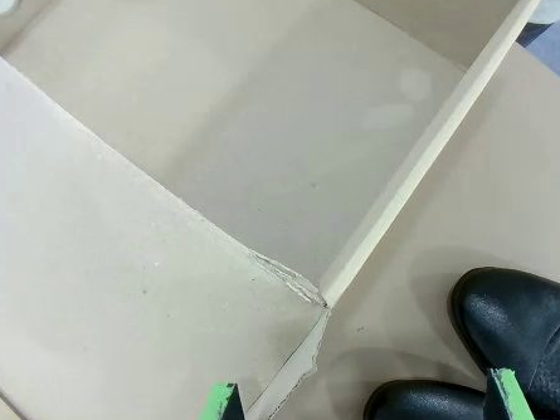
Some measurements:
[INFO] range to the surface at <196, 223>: 162 mm
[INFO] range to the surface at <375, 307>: 272 mm
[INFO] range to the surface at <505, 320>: 232 mm
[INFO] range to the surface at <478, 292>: 245 mm
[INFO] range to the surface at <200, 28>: 320 mm
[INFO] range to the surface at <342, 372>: 263 mm
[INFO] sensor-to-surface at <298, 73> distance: 309 mm
